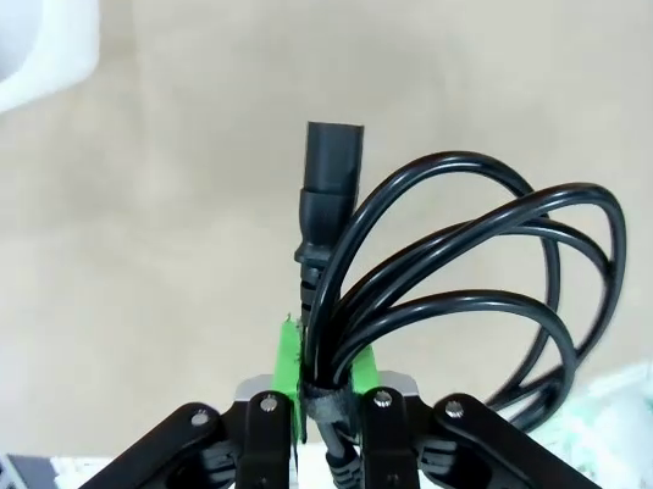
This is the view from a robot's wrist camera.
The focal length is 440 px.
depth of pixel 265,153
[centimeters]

32.5 cm.

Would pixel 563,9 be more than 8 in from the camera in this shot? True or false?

True.

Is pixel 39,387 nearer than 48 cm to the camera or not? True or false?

True.

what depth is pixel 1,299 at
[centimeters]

33.2 cm.

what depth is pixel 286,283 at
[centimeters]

35.3 cm.

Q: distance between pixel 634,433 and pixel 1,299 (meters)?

0.868 m.

